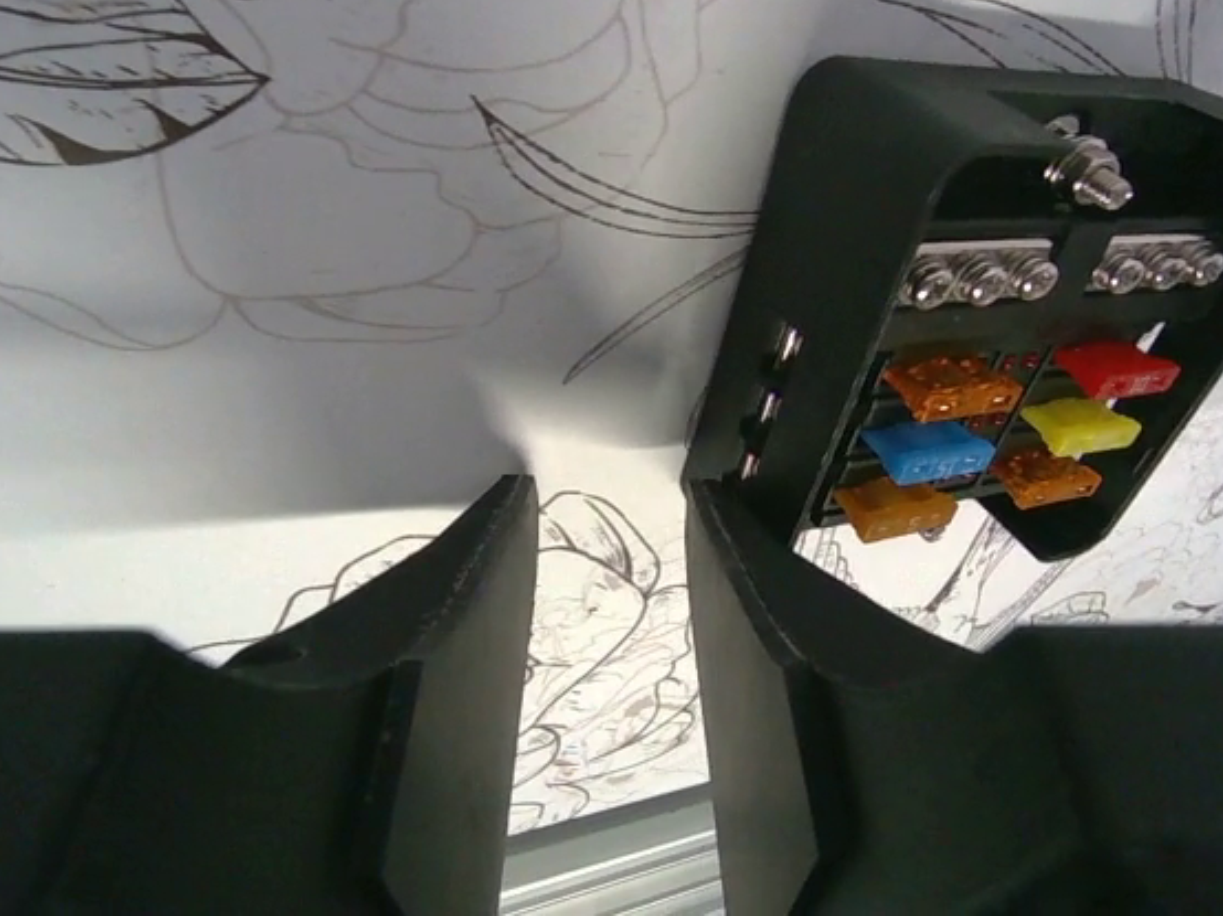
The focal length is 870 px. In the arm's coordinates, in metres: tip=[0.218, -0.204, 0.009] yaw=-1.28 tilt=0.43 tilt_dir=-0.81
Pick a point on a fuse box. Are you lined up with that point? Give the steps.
Fuse box: pixel (976, 237)
Going straight down, the gripper lands at: (569, 471)
Error right in the picture ≈ 0.052 m
Error up in the picture ≈ 0.050 m
Picture right, in the arm's axes = (cos(yaw), sin(yaw)) = (cos(-1.28), sin(-1.28)) = (0.287, -0.958)
Picture up, in the arm's axes = (-sin(yaw), cos(yaw)) = (0.958, 0.287)
Move = error right * picture right + error up * picture up = 0.052 * (0.287, -0.958) + 0.050 * (0.958, 0.287) = (0.063, -0.035) m
Goal = tip + move = (0.218, -0.204) + (0.063, -0.035) = (0.281, -0.239) m
Distance to move = sqrt(0.063^2 + (-0.035)^2) = 0.072 m
Lined up (within 0.02 m)? 0.072 >= 0.02, so no
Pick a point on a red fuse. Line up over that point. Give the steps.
Red fuse: pixel (1109, 369)
Going straight down, the gripper lands at: (569, 471)
Error right in the picture ≈ 0.084 m
Error up in the picture ≈ 0.022 m
Picture right, in the arm's axes = (cos(yaw), sin(yaw)) = (cos(-1.28), sin(-1.28)) = (0.287, -0.958)
Picture up, in the arm's axes = (-sin(yaw), cos(yaw)) = (0.958, 0.287)
Move = error right * picture right + error up * picture up = 0.084 * (0.287, -0.958) + 0.022 * (0.958, 0.287) = (0.045, -0.074) m
Goal = tip + move = (0.218, -0.204) + (0.045, -0.074) = (0.263, -0.278) m
Distance to move = sqrt(0.045^2 + (-0.074)^2) = 0.087 m
Lined up already (within 0.02 m)? 0.087 >= 0.02, so no
